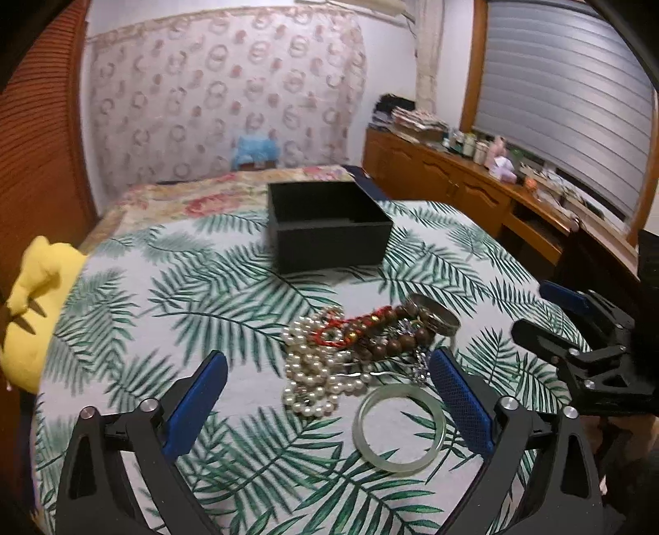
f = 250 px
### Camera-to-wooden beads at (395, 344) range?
19.1 cm

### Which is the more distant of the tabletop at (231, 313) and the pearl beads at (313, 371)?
the tabletop

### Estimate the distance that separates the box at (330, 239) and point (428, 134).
174.0 cm

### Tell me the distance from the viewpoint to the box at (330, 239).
25.6 cm

